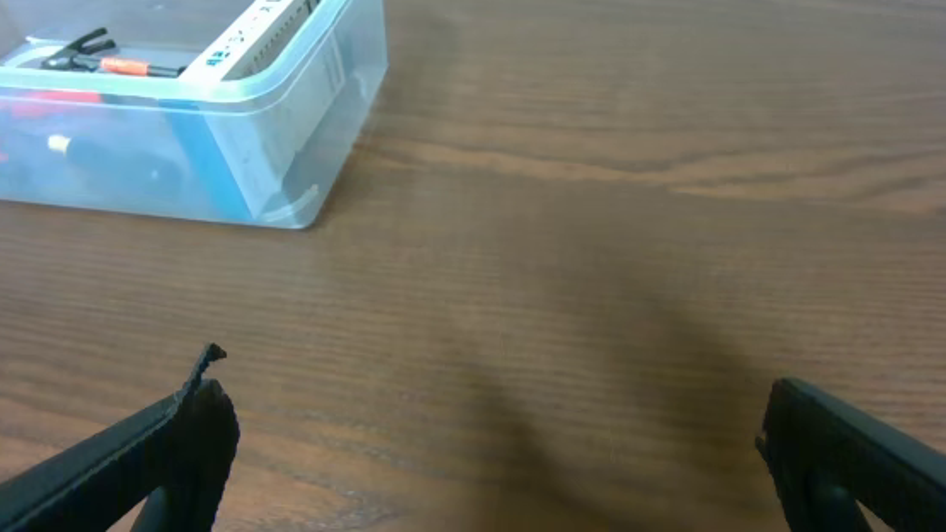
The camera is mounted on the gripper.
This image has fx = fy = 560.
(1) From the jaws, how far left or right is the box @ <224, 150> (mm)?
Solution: Left by 123 millimetres
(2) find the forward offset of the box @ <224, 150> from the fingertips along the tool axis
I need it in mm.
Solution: ~166 millimetres
